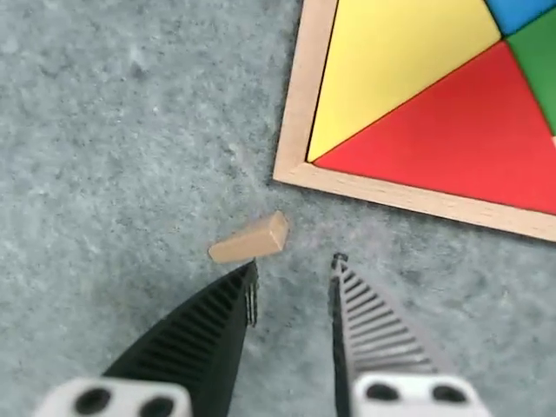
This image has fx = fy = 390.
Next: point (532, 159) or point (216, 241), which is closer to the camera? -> point (532, 159)
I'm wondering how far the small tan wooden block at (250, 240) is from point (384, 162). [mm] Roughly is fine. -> 58
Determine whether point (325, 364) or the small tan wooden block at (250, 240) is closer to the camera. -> small tan wooden block at (250, 240)
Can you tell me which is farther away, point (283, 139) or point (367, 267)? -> point (367, 267)
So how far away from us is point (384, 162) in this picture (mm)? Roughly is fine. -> 135
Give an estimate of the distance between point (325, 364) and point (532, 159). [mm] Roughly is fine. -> 122
